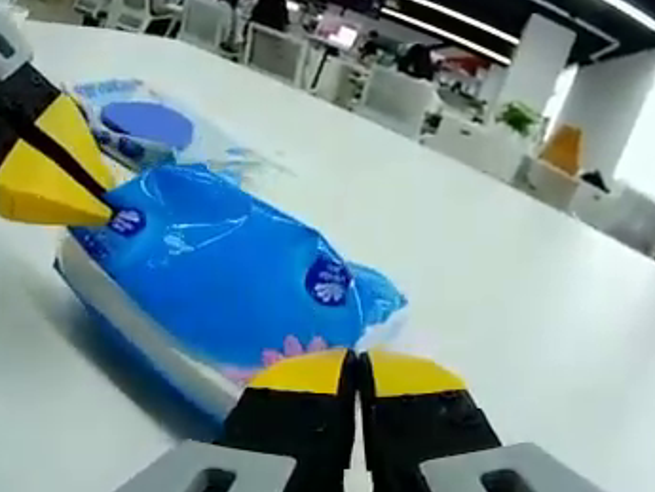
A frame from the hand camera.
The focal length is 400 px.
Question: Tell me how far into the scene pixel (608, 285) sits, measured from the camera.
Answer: Pixel (608, 285) sits about 48.1 centimetres away.

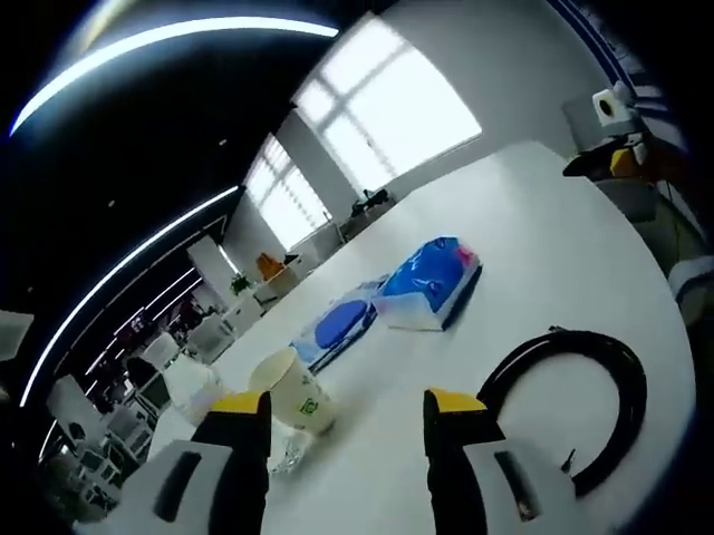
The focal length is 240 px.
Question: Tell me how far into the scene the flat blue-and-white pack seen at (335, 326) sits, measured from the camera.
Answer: The flat blue-and-white pack seen at (335, 326) sits about 39.9 centimetres away.

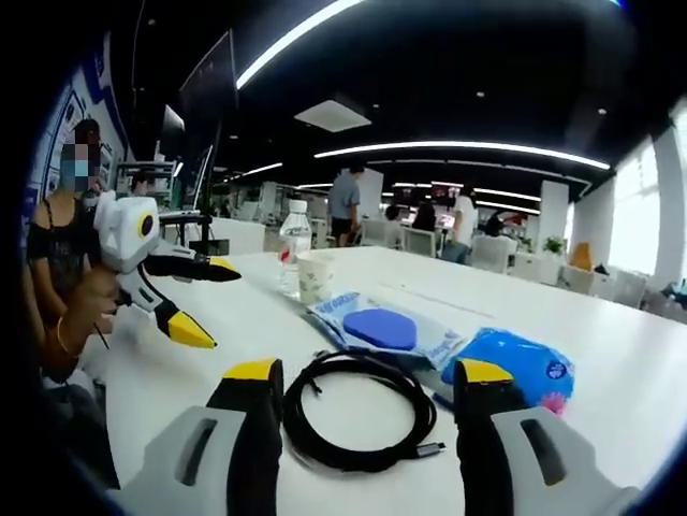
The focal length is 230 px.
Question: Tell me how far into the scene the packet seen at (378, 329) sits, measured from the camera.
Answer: The packet seen at (378, 329) sits about 29.2 centimetres away.

